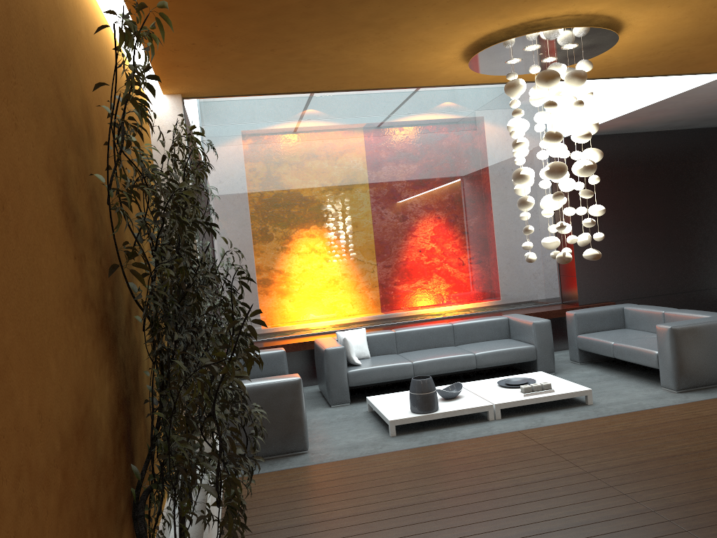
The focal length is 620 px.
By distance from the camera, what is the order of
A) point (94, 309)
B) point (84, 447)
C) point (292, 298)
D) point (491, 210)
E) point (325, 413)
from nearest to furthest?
point (84, 447)
point (94, 309)
point (325, 413)
point (292, 298)
point (491, 210)

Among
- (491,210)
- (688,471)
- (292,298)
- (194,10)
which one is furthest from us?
(491,210)

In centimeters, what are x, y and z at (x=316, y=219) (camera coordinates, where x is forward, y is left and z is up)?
(857, 58, 68)

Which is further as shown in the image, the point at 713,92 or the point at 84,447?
the point at 713,92

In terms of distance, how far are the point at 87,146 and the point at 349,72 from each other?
254 cm

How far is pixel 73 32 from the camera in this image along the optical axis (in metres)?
2.39

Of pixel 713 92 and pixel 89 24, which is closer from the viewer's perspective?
pixel 89 24

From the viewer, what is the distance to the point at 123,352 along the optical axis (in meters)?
2.71

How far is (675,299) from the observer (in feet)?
30.0

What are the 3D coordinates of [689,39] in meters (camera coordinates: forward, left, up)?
(4.58, -2.44, 1.69)

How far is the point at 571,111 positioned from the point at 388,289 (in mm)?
3511

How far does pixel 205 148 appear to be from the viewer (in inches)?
326

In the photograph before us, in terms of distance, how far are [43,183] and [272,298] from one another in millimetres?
6722

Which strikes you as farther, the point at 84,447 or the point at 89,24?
the point at 89,24

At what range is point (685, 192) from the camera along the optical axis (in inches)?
360

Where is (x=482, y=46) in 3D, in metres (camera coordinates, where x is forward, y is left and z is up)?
(4.25, -0.85, 1.52)

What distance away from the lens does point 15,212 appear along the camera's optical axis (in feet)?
5.01

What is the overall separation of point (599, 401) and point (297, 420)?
2960 millimetres

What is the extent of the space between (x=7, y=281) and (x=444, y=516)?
3.13m

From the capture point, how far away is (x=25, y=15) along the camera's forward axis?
178 centimetres

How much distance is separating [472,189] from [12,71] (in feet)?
25.7

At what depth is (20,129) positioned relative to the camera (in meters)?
1.63

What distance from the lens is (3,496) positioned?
4.19 feet
